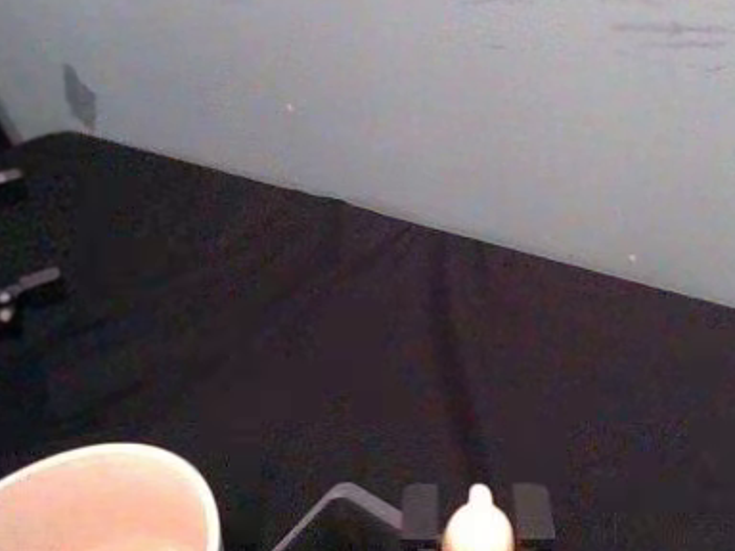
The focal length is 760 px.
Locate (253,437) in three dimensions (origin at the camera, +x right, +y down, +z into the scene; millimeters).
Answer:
(-61, 88, 420)

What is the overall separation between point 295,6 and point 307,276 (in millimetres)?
190

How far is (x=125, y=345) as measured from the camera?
52.0 cm

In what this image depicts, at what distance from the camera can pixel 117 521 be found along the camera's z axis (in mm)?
341

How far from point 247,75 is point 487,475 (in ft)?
1.284

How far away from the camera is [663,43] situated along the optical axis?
14.56 inches

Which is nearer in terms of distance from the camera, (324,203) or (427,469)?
(427,469)

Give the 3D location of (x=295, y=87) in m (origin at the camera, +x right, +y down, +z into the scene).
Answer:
(-0.054, -0.145, 0.585)

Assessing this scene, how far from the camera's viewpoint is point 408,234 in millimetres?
554

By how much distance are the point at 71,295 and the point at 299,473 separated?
28.4cm

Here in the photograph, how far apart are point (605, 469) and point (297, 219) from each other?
13.23 inches

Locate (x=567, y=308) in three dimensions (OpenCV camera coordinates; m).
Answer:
(0.121, 0.020, 0.448)

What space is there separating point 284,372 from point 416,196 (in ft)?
0.584

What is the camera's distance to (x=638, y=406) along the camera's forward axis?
37.6 cm

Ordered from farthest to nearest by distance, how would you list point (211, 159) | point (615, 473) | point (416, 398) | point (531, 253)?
point (211, 159)
point (531, 253)
point (416, 398)
point (615, 473)

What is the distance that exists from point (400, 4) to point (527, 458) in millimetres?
285

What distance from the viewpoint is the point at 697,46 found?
1.177ft

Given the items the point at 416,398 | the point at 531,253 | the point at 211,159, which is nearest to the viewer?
the point at 416,398

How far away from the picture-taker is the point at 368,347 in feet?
1.511

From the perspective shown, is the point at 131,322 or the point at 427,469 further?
the point at 131,322

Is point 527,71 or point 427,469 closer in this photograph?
point 427,469

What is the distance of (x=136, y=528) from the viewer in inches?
13.41

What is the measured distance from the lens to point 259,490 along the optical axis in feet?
1.273
